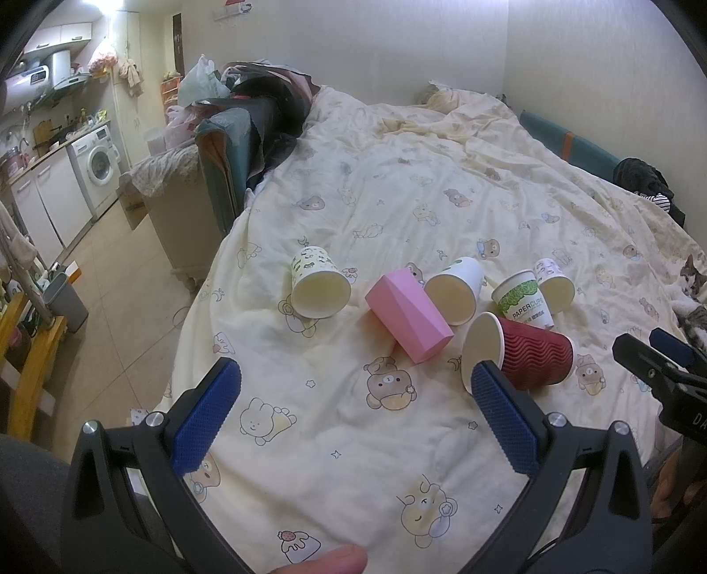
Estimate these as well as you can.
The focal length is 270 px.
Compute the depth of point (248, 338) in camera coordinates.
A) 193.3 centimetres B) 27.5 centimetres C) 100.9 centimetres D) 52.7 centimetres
B

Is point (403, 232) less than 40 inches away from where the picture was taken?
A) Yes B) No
A

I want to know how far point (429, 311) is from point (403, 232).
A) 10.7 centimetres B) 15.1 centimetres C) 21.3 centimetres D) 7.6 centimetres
C

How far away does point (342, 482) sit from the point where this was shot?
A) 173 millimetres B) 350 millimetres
A

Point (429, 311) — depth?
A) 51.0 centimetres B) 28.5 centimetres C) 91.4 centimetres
B

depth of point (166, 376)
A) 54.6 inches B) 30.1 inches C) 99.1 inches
B

